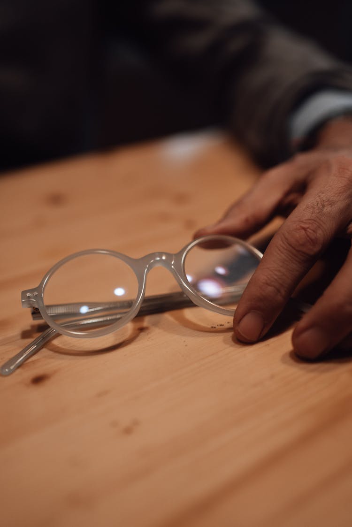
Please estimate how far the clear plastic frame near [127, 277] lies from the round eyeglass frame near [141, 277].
2.3cm
